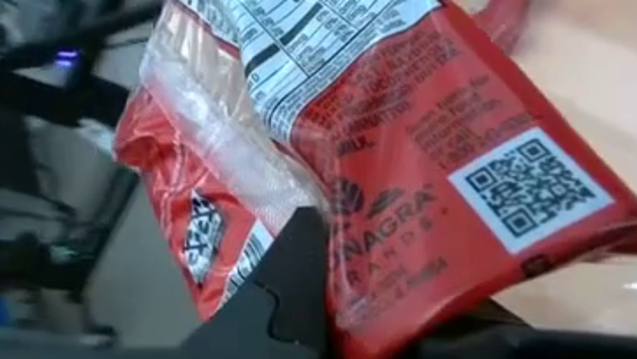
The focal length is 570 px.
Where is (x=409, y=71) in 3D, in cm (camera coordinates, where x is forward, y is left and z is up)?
(9.0, -1.4, 1.7)

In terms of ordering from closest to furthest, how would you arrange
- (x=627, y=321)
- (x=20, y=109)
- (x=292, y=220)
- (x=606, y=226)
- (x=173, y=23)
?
(x=606, y=226) → (x=292, y=220) → (x=173, y=23) → (x=627, y=321) → (x=20, y=109)

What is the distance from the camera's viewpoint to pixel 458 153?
0.08 meters

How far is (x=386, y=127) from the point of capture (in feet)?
0.28

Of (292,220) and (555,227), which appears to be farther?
(292,220)

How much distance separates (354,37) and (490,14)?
1.105 feet

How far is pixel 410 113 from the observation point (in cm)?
8.6

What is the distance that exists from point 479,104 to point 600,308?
0.914 feet

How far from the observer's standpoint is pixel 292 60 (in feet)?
0.36

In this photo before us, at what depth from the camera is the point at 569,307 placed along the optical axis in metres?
0.33

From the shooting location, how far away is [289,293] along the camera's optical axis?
0.237ft

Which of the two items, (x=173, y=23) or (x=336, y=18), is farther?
(x=173, y=23)

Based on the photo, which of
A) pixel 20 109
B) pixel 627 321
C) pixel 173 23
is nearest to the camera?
pixel 173 23

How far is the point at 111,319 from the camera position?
2.96 meters

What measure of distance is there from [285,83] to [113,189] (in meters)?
0.76

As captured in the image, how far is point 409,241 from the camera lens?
75 mm

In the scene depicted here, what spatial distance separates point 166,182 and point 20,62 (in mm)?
595

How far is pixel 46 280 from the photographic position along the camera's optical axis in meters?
0.82

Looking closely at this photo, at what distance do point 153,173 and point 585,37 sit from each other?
11.84 inches

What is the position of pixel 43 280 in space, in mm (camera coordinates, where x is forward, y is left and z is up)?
(813, 405, -148)

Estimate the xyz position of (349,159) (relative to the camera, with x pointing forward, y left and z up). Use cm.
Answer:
(8.7, -0.4, 0.3)

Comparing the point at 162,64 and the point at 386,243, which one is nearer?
the point at 386,243
